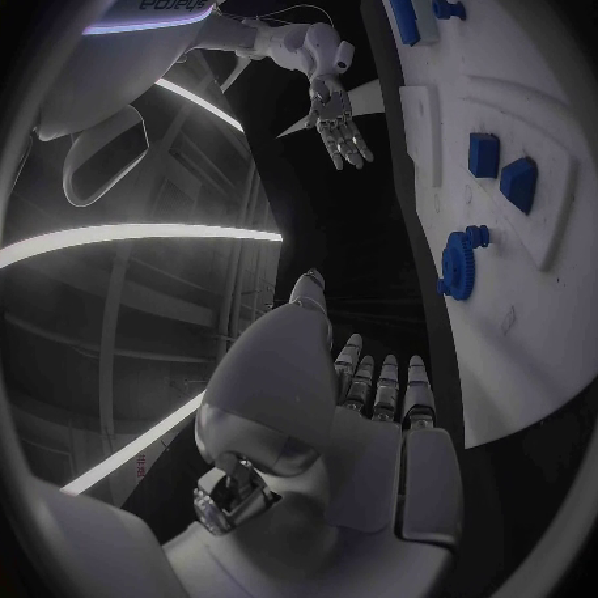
How far into the scene is pixel (454, 253), counting from the camera? Round it.
Pixel (454, 253) sits 12 centimeters from the camera.

How far from the camera would you say pixel (445, 288) is? Round it.
The scene depth at pixel (445, 288) is 15 centimeters.

the depth at pixel (463, 242)? Round it.
In camera coordinates, pixel (463, 242) has a depth of 11 centimeters.

From where this photo was taken, how far away is pixel (440, 263)? Round it.
The camera is separated from pixel (440, 263) by 19 centimeters.

Distance of pixel (457, 228) from the lens? Round it.
Measured from the camera, pixel (457, 228) is 13 centimeters away.

